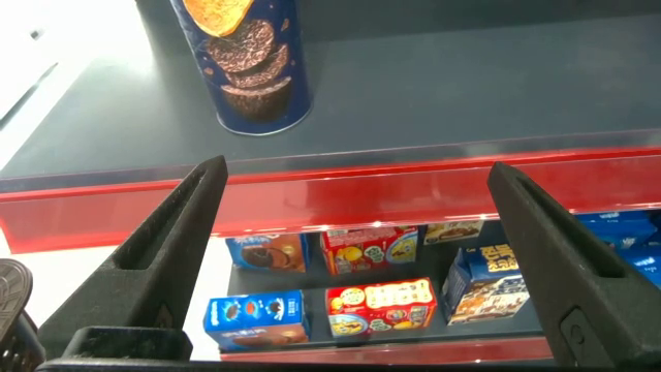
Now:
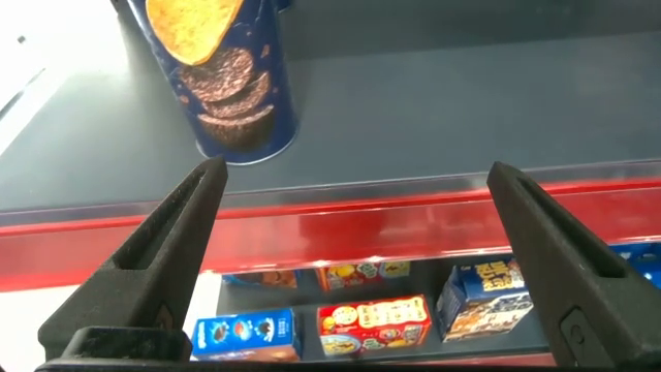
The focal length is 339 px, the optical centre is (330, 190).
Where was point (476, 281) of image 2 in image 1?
[481, 262]
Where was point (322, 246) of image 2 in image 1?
[330, 210]
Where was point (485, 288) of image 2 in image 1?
[490, 269]
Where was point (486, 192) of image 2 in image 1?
[489, 160]
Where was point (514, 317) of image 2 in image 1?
[518, 300]
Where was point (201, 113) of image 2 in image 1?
[225, 84]
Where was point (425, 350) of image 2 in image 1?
[430, 332]
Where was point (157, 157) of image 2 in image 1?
[180, 129]
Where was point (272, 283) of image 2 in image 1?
[281, 267]
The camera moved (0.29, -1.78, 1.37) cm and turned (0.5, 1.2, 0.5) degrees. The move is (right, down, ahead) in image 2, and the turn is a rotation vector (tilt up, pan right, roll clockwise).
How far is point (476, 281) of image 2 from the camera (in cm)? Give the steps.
Same point in image 1: (481, 262)
Lens distortion: small
Corrected for the turn = (481, 262) rotated by (-0.5, -1.2, -0.5) degrees = (473, 263)
Parallax in y = 263 − 281 = -18 px
Pixels from centre = 263 − 190 = 73 px
Depth = (focal length × move down − pixels from centre × move ahead) / parallax = (339 × (-1.78) − 73 × 1.37) / (-18) = (-603.42 − 100.01) / (-18) = -703.43 / (-18) = 39.1 cm
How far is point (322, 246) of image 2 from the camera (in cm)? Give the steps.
Same point in image 1: (330, 210)
Lens distortion: small
Corrected for the turn = (330, 210) rotated by (-0.5, -1.2, -0.5) degrees = (323, 213)
Parallax in y = 213 − 246 = -33 px
Pixels from centre = 213 − 190 = 23 px
Depth = (focal length × move down − pixels from centre × move ahead) / parallax = (339 × (-1.78) − 23 × 1.37) / (-33) = (-603.42 − 31.51) / (-33) = -634.93 / (-33) = 19.2 cm
